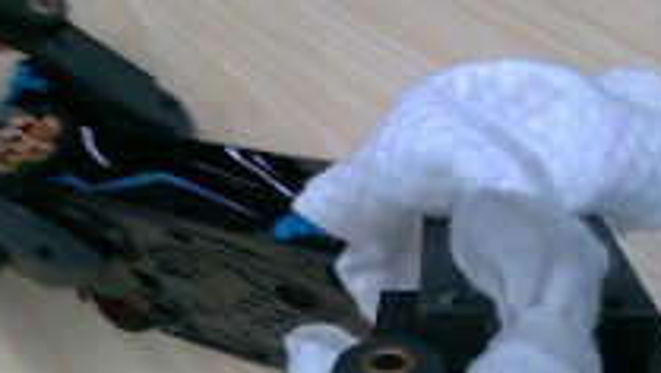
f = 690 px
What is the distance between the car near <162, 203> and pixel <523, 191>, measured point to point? roughly 83 mm
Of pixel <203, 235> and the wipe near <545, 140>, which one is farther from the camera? Farther: pixel <203, 235>
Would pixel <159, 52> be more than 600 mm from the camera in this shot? no
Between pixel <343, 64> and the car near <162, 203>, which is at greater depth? Pixel <343, 64> is more distant.
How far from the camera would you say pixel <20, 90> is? Approximately 169 mm.
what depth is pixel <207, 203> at Around 144 mm.
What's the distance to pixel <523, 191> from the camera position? 88 mm or so.
